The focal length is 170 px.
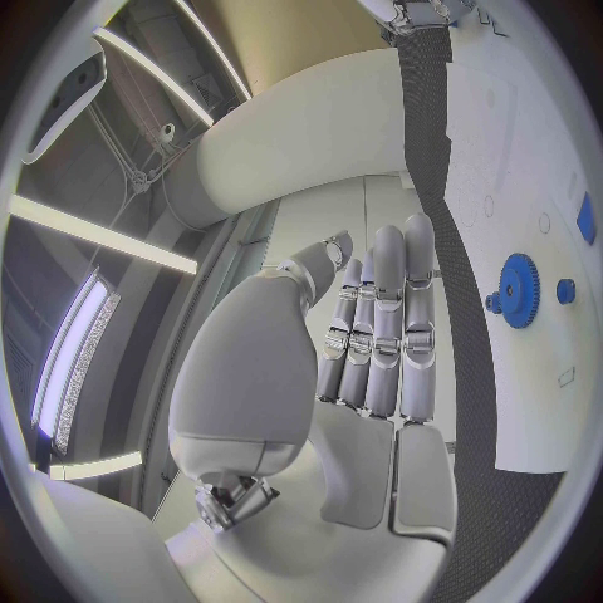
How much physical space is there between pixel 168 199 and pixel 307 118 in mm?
1568

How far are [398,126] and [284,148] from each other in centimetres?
78.1

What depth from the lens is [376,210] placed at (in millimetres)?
1251

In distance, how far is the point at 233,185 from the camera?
1.274 m

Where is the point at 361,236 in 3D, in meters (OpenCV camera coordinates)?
(0.427, -0.398, 1.206)

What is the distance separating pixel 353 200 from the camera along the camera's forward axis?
1373 mm

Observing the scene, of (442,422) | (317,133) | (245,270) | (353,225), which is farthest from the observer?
(245,270)

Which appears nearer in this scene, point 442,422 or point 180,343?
point 442,422

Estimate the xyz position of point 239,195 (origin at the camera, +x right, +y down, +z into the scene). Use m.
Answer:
(-0.583, -0.775, 1.360)

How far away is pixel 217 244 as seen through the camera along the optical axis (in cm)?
194.0

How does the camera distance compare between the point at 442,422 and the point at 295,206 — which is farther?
the point at 295,206

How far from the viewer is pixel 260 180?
123.5 cm

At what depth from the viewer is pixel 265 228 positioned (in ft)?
6.952

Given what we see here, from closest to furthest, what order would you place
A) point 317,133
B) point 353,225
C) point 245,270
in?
point 317,133
point 353,225
point 245,270

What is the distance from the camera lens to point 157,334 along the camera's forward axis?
150.8cm

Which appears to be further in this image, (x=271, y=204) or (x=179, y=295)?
(x=271, y=204)

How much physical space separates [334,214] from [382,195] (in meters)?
0.450

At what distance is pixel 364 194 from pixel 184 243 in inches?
83.69

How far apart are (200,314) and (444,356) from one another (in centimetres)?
215.8

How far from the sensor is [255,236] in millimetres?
2132

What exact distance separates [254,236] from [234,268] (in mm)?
425

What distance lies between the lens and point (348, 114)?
0.794 meters

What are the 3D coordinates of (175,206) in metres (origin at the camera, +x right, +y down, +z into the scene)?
(-1.396, -0.836, 1.433)
